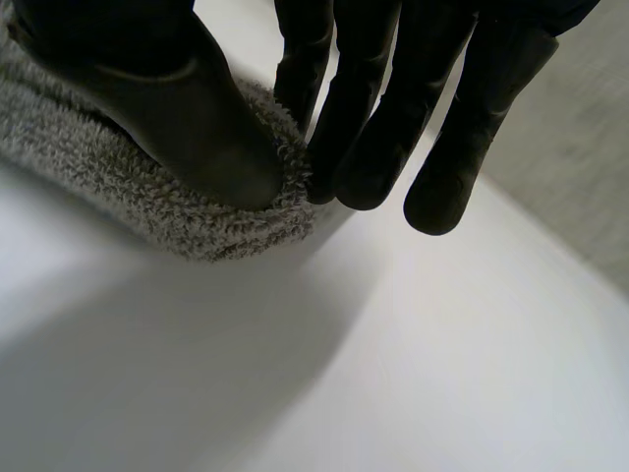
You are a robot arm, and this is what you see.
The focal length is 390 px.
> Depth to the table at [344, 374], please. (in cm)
17.3 cm
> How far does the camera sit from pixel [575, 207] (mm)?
570 mm
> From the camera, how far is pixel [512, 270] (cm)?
37.7 cm
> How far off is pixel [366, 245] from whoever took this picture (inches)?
10.2 in
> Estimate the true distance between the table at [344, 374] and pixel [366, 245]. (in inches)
4.1 in
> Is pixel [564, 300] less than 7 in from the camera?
nope
